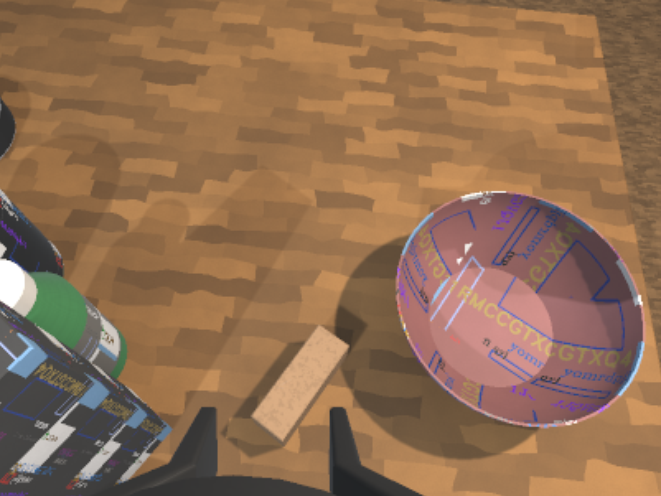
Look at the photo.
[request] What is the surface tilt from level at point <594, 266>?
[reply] 67 degrees
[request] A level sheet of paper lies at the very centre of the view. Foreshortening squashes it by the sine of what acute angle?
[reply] 65 degrees
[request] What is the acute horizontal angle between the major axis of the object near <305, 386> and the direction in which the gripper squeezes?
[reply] 54 degrees
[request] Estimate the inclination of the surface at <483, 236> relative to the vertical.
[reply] 34 degrees
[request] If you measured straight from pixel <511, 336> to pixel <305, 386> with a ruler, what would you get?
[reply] 0.151 m
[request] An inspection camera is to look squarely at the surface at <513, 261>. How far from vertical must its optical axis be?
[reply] 51 degrees
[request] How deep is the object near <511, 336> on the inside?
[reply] 0.057 m
